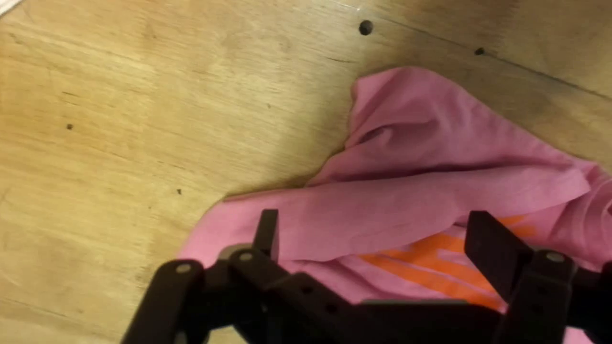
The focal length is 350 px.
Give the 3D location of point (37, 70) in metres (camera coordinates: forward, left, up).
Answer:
(0.250, 0.193, 0.074)

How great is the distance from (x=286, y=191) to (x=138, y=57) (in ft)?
0.454

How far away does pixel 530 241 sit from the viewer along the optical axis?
0.236 metres

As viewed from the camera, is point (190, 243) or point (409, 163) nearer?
point (409, 163)

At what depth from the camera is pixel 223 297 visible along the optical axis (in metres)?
0.111

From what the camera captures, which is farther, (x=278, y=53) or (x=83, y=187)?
(x=83, y=187)

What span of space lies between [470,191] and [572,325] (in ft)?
0.398

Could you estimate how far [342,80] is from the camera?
240mm

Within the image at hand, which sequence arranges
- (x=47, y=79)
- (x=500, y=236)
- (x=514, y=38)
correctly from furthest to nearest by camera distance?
(x=47, y=79)
(x=514, y=38)
(x=500, y=236)

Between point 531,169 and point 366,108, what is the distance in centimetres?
11.2

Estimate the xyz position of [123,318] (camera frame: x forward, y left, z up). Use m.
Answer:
(0.299, 0.157, -0.123)

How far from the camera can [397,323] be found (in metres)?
0.088

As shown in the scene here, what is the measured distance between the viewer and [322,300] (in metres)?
0.087

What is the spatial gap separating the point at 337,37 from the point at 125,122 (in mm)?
162

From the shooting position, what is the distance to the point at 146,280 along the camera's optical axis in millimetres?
288

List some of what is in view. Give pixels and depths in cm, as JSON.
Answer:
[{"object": "pink cloth", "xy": [421, 119], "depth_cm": 22.2}]

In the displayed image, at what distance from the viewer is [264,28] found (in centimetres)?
23.4

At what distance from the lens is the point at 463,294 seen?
9.55 inches
